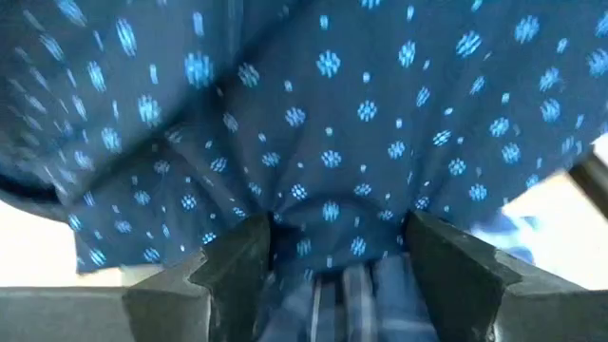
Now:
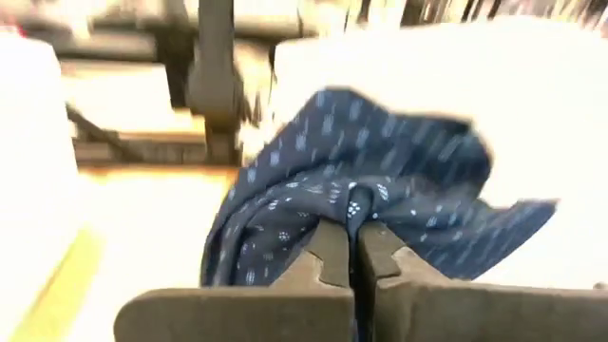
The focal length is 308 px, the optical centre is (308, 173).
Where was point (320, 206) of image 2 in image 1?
moved
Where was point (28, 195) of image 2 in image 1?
out of view
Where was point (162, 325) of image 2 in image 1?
on the gripper
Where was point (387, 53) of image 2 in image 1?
out of view
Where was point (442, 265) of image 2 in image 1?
moved
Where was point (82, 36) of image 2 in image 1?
out of view
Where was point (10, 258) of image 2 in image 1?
out of view
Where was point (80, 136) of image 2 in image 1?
out of view
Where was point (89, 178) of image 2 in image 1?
out of view
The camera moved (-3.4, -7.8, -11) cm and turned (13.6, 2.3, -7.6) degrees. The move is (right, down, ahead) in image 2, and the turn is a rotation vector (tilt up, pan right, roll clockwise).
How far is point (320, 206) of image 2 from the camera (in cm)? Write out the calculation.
Match in image 1: it moved, so can't triangulate
Estimated depth ≈ 10.3 cm
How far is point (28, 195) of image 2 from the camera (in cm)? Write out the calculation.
Match in image 1: out of view, so can't triangulate
Estimated depth ≈ 29.2 cm
